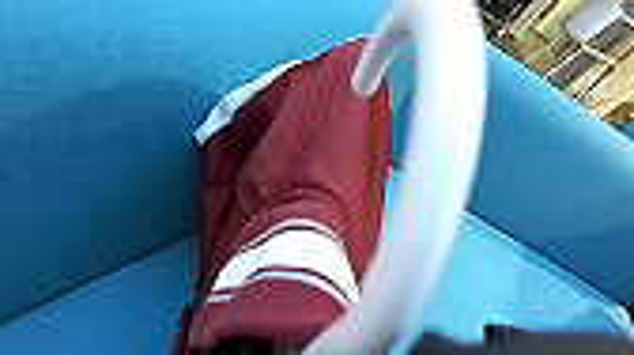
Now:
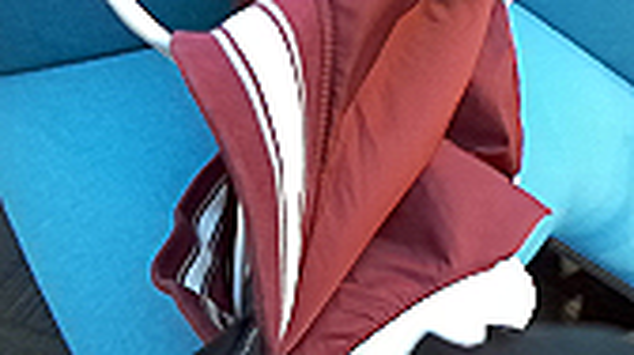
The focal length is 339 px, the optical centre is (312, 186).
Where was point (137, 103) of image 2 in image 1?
out of view
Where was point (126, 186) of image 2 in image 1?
out of view
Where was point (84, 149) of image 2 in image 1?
out of view
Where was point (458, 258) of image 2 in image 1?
out of view
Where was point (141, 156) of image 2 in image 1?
out of view
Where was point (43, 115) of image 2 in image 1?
out of view
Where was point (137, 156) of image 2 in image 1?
out of view
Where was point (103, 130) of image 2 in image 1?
out of view
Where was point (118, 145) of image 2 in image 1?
out of view
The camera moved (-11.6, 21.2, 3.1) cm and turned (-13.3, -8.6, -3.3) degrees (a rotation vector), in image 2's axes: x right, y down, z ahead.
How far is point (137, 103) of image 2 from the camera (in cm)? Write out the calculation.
Same point in image 1: out of view, so can't triangulate
Estimated depth ≈ 35.8 cm
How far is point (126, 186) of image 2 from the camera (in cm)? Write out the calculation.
Same point in image 1: out of view, so can't triangulate
Estimated depth ≈ 32.4 cm
